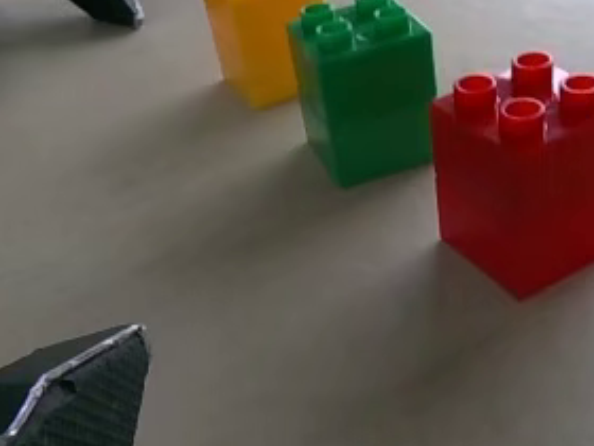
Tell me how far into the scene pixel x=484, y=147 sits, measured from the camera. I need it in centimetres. About 17cm from the camera.
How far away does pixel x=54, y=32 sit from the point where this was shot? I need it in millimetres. About 359mm.
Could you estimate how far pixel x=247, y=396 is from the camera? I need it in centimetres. The camera is 17cm from pixel x=247, y=396.
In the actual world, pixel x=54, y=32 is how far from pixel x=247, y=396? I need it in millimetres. My estimate is 239mm.
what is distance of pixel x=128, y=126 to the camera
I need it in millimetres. It's 279mm away.
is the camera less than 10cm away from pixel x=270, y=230 no
